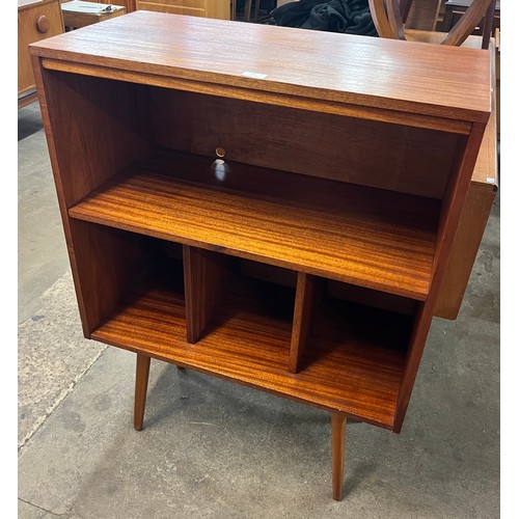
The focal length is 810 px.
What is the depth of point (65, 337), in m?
2.383
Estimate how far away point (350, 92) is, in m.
1.372
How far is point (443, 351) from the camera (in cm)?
239.9
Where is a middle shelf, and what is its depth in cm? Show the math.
Location: (275, 219)
Opposite edges: (85, 197), (434, 247)
Size in pixels = sqrt((434 - 85)**2 + (247 - 197)**2) = 353 px
Physical size ~ 72.0 cm
Depth = focal length * physical size / size in pixels = 810 * 72.0 / 353 = 165.2 cm
